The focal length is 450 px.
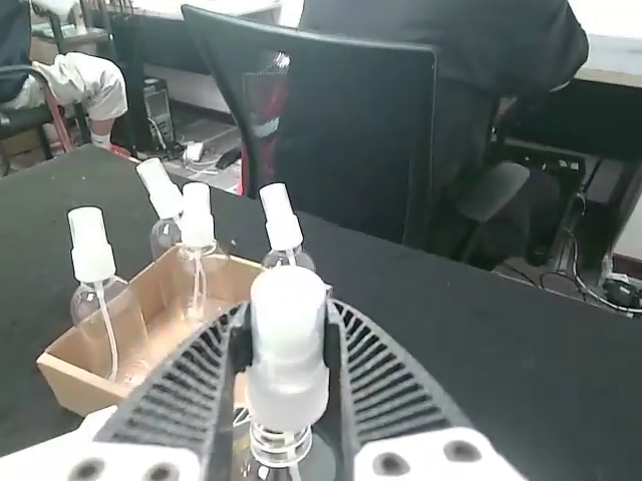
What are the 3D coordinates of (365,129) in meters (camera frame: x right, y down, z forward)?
(0.050, -0.153, 0.623)

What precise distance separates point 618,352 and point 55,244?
0.53 m

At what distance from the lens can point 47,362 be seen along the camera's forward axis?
11.53 inches

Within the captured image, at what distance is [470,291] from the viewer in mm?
419

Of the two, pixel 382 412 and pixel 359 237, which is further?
pixel 359 237

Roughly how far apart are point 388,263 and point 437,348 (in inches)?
4.22

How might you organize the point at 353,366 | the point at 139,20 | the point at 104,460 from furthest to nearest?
the point at 139,20 → the point at 353,366 → the point at 104,460

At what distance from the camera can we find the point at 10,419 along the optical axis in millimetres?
305

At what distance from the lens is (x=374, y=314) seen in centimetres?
39.0

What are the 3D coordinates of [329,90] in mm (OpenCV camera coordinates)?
(0, -206, 621)

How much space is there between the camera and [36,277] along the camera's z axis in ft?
1.39

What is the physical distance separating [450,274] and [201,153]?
7.050 ft

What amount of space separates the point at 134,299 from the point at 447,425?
26.8 cm

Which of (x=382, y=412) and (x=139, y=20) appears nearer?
(x=382, y=412)

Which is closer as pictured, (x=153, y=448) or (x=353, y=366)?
(x=153, y=448)

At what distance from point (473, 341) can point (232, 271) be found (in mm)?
207

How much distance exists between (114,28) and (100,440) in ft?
8.25

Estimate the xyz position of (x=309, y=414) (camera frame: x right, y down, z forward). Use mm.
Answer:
(-6, 52, 136)

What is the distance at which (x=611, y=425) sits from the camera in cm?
31.8

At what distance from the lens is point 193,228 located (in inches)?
12.49

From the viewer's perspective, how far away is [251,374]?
0.429 feet

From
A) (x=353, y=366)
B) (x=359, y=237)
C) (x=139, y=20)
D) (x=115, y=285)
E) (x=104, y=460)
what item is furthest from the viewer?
(x=139, y=20)

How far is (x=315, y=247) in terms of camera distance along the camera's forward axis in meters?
0.46
